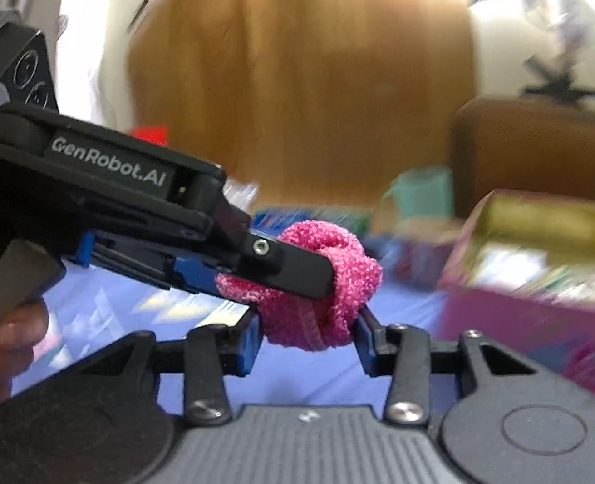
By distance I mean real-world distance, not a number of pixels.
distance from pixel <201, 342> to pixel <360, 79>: 55.9 centimeters
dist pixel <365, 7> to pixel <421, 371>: 60.6 centimeters
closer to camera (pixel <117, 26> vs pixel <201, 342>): pixel <201, 342>
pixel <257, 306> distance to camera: 12.8 centimeters
